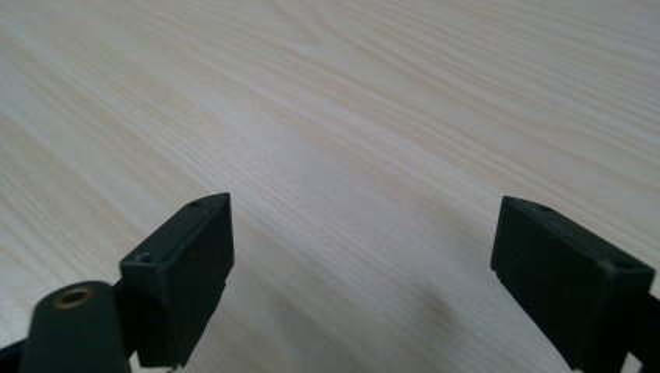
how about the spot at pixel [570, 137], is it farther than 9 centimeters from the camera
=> yes
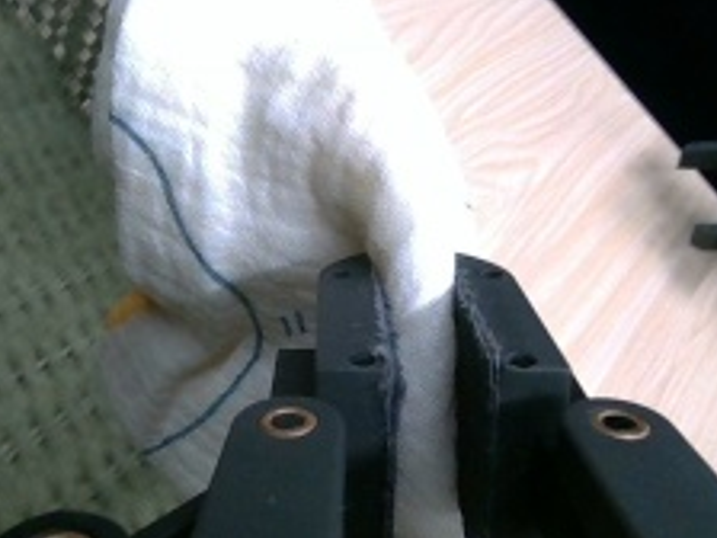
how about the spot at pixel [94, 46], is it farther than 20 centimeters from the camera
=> yes
